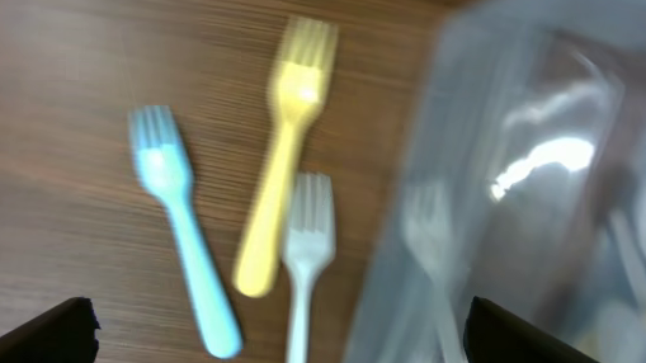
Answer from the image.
To keep the yellow fork at (302, 70) from colliding with the blue fork at (164, 173), which sideways direction in the image should it not be moved, left or right? Answer in JSON.
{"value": "left"}

If your eyes travel down the frame, which of the yellow fork at (302, 70) or the thin white fork at (309, 253) is the final one they meet? Answer in JSON.
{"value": "the thin white fork"}

Interpolating halfway from the yellow fork at (302, 70) toward the blue fork at (164, 173), is the new point to the left or right of where you started? Answer in JSON.
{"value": "left"}

